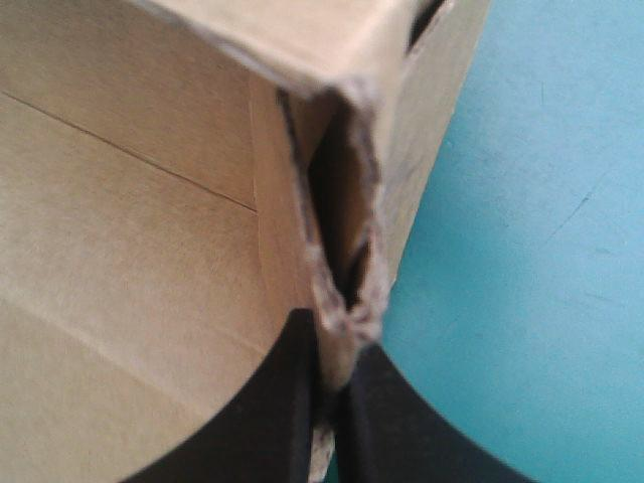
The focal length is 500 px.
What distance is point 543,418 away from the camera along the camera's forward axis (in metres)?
0.25

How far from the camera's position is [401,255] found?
0.26 m

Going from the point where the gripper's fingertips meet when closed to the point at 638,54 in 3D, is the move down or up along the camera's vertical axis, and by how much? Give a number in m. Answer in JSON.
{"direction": "up", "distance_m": 0.107}

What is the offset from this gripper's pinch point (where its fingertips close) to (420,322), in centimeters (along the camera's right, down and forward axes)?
(5.0, 2.2, 13.8)

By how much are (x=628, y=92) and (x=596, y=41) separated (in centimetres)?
2.8

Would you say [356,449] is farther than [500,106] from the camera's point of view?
No

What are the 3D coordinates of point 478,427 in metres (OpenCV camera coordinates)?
(0.080, 0.106, 0.254)

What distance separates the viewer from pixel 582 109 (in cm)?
23.8

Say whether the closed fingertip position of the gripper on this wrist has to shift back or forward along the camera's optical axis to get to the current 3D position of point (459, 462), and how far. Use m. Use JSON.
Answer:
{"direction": "back", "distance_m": 0.059}

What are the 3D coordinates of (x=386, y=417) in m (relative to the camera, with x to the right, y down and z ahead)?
(0.010, 0.030, 0.076)

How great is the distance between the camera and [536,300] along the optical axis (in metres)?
0.25

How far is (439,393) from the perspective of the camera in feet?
0.85

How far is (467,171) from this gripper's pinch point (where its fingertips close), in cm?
15.9

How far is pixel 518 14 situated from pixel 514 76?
0.098 ft

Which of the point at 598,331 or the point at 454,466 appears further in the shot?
the point at 598,331

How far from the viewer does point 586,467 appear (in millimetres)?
242

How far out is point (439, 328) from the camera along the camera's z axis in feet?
0.85

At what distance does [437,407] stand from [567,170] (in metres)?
0.14

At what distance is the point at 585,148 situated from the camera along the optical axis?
0.24m

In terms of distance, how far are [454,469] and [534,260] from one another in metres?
0.20

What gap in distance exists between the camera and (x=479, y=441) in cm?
25.6

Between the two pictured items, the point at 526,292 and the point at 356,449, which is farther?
the point at 526,292

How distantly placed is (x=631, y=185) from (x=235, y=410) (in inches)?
8.91

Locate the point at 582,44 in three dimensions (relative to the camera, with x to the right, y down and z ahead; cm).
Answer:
(12.3, -8.2, 23.7)

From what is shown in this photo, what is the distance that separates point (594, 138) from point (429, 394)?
0.15 m
